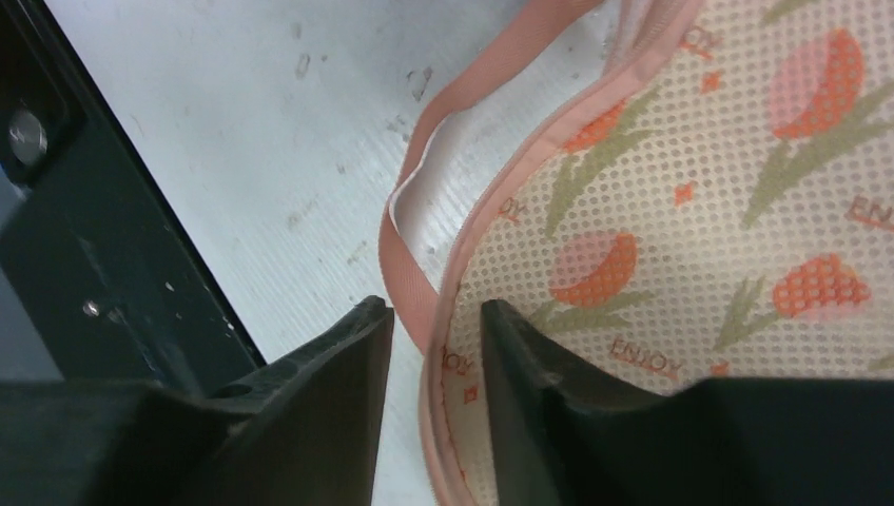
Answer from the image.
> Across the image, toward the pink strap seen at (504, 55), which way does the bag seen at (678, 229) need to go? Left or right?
Left.
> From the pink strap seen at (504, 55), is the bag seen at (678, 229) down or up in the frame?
Down.
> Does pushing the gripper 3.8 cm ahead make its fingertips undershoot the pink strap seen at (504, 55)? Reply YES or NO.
YES.
